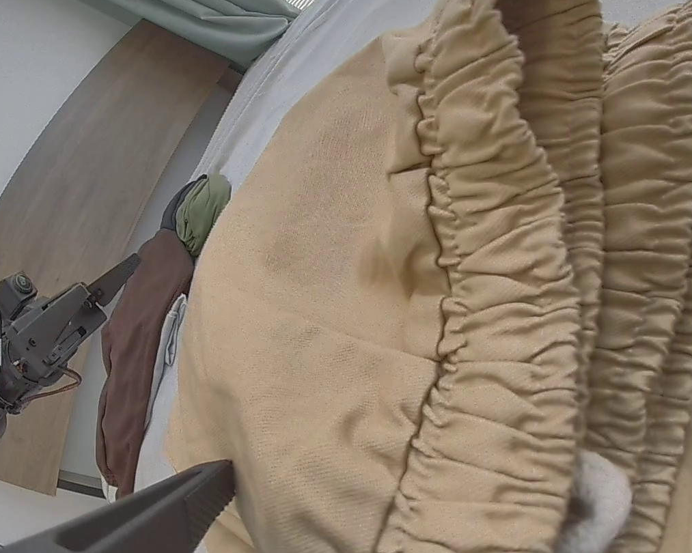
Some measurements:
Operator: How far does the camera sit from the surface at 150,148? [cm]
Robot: 102.0
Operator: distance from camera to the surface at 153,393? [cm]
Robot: 40.1
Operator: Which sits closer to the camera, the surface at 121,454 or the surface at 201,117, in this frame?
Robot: surface at 121,454
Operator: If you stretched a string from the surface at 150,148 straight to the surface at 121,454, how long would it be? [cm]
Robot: 93.4
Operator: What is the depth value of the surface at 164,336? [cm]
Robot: 40.9
